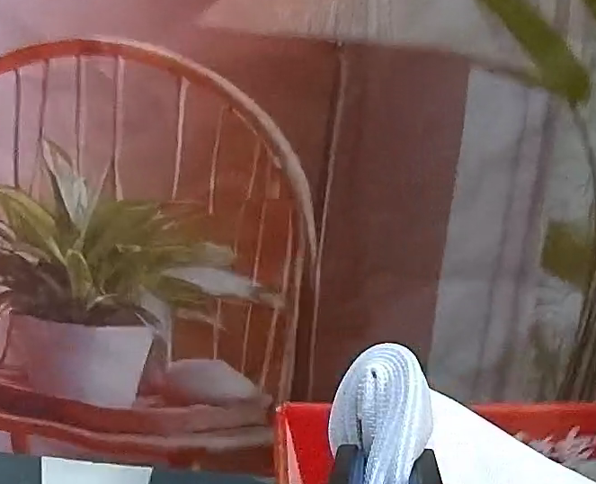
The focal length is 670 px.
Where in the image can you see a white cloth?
[520,461]

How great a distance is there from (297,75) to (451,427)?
16.80 inches

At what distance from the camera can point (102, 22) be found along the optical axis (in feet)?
1.702

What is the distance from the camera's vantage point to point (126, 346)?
1.961 ft

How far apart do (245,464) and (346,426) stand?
517 millimetres

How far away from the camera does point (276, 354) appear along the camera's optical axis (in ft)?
1.986

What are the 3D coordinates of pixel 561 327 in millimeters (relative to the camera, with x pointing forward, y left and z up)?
(596, -247, -78)

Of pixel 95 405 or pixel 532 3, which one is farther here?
pixel 95 405

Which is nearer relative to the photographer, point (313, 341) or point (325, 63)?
point (325, 63)

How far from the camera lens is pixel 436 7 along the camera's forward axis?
0.514m

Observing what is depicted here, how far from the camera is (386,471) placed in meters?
0.136

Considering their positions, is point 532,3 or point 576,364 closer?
point 532,3

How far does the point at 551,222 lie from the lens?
56.7 cm

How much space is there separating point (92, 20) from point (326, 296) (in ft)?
1.026

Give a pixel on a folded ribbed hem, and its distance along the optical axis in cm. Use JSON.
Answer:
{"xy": [385, 407], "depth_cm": 14.1}

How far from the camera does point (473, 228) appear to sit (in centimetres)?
57.2

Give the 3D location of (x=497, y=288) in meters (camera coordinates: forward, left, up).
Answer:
(0.588, -0.180, -0.041)

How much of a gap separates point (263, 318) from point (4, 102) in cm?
30.1

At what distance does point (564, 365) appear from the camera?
1.993 feet
